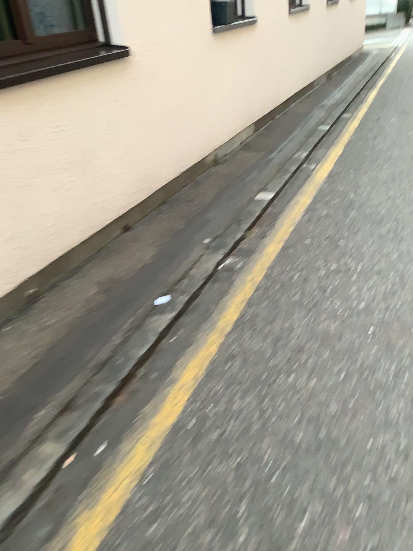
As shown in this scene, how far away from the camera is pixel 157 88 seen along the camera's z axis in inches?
125

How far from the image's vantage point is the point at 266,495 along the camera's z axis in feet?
4.39

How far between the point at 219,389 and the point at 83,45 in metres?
2.04

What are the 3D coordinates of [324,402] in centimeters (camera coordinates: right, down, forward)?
(43, 48, 164)

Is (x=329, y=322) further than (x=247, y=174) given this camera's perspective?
No

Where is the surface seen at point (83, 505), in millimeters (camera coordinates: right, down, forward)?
(-362, 703, 1361)

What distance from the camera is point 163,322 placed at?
7.00ft

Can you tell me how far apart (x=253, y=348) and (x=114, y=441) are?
27.0 inches

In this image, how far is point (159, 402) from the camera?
1.72 meters

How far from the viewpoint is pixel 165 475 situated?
143 cm

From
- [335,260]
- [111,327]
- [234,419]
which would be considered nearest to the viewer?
[234,419]

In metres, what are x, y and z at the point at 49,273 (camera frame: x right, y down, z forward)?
(-0.83, 0.02, 2.44)

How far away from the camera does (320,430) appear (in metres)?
1.53

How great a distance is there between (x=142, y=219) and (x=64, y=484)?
203 cm

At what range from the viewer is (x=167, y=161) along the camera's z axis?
3473 mm

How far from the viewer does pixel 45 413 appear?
1.68 metres

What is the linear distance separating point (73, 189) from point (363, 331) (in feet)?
5.46

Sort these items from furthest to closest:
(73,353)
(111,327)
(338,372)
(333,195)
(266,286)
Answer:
(333,195), (266,286), (111,327), (73,353), (338,372)

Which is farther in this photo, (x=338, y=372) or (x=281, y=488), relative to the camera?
(x=338, y=372)

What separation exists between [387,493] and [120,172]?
2285 millimetres

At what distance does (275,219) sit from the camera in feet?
10.5

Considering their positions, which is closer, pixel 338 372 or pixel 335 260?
pixel 338 372

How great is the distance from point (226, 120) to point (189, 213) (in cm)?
164
